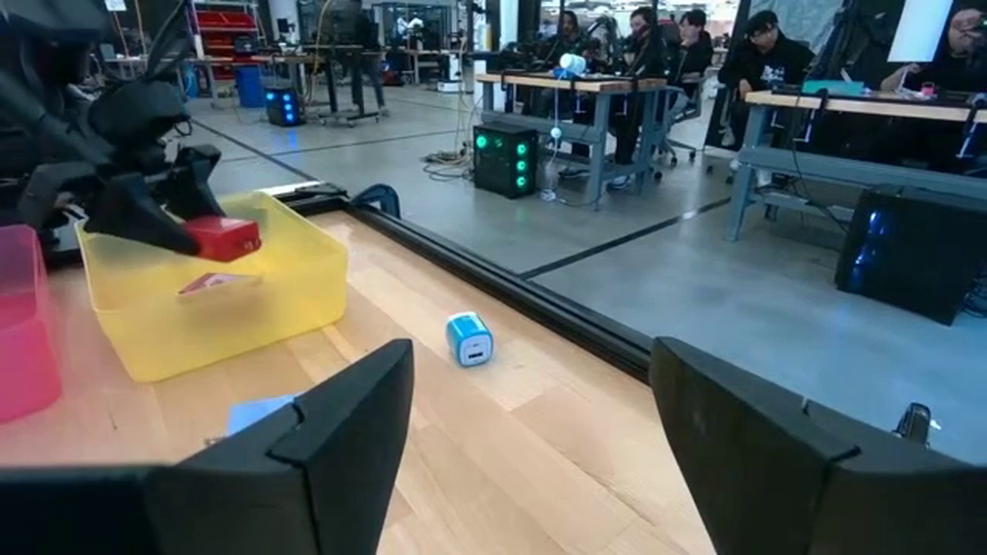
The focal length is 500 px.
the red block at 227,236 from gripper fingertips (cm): 40
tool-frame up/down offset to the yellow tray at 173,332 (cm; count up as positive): -12
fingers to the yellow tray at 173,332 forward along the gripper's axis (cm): 24
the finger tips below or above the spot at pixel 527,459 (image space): above
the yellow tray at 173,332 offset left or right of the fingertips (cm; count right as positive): -25
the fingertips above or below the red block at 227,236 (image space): below
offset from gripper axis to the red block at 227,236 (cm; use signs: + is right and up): -24, -6
